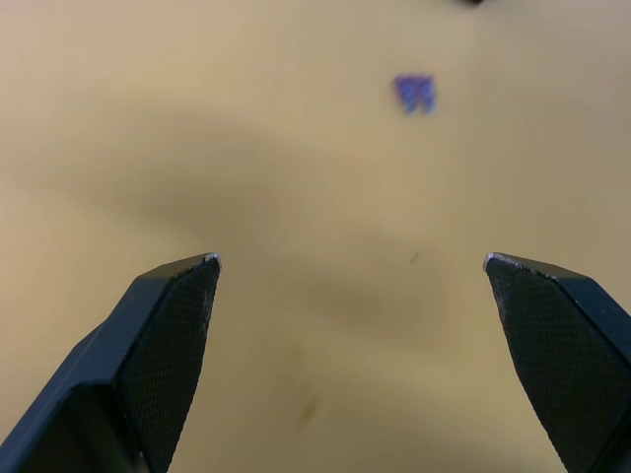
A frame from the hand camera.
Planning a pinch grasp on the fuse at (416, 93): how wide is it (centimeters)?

2.0 cm

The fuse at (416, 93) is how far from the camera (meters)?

0.186 m

